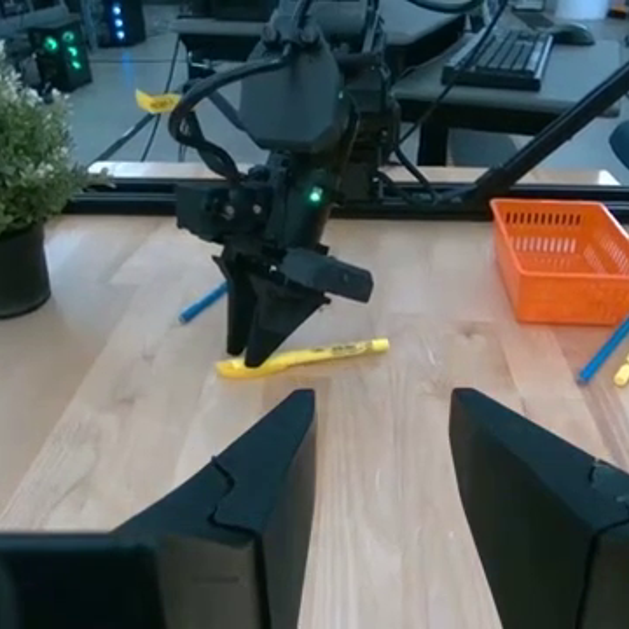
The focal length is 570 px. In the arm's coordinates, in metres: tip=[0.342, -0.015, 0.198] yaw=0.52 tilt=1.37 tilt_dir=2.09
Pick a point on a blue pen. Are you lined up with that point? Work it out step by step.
Blue pen: pixel (201, 304)
Where the gripper would land, going straight down: below the picture
Offset right in the picture ≈ -0.130 m
Offset up in the picture ≈ 0.358 m
Picture right, in the arm's axes = (cos(yaw), sin(yaw)) = (cos(0.52), sin(0.52)) = (0.868, 0.497)
Picture up, in the arm's axes = (-sin(yaw), cos(yaw)) = (-0.497, 0.868)
Move = offset right * picture right + offset up * picture up = -0.130 * (0.868, 0.497) + 0.358 * (-0.497, 0.868) = (-0.291, 0.246) m
Target = tip + move = (0.342, -0.015) + (-0.291, 0.246) = (0.051, 0.231) m
Length of the move = sqrt((-0.291)^2 + 0.246^2) = 0.381 m
Lined up (within 0.02 m)? 0.381 >= 0.02, so no
